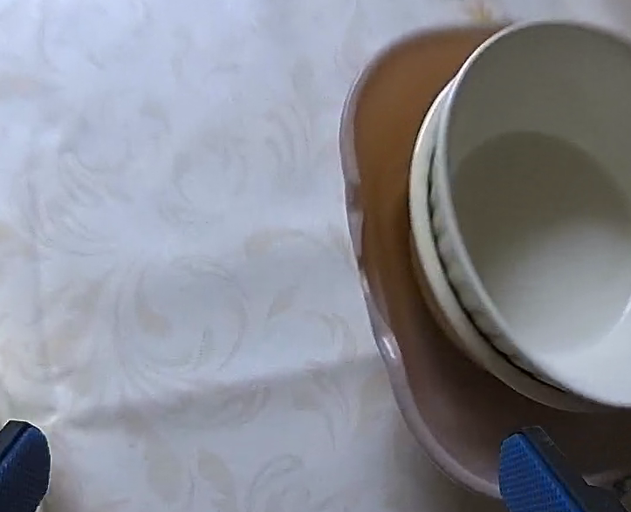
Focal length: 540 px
[request] Camera distance of the nested cream bowls near [582, 231] in inches? (Use "N/A" if it's out of view.)
[reply] 7.2
[request] How far is point [176, 140] from me, looking through this camera in inches?
[reply] 8.9
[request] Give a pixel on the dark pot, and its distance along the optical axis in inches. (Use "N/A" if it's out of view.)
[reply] N/A
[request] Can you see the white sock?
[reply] No
[request] Point to the table. (Use "N/A" if it's out of view.)
[reply] [189, 161]
